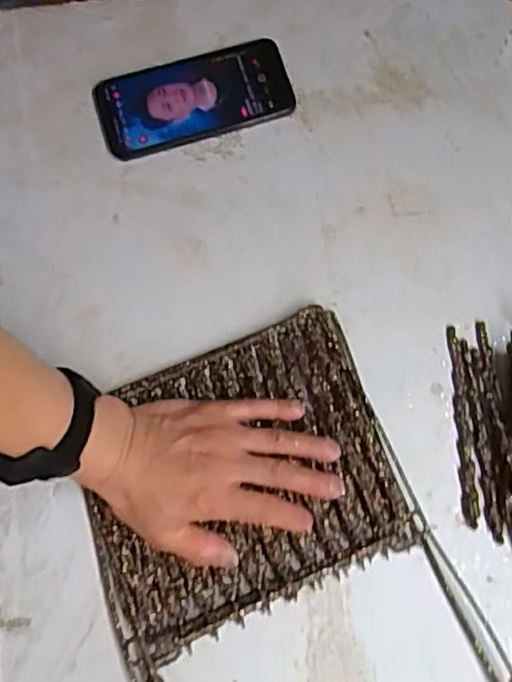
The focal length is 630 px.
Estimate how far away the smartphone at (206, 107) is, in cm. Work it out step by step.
Edges: (99, 124), (286, 71)
Actual size parallel to the image plane: about 17.4 cm
Size in pixels = sqrt((286 - 99)^2 + (124 - 71)^2) = 194 px
Distance from the camera = focal length * actual size / size in pixels = 630 * 17.4 / 194 = 56.5 cm
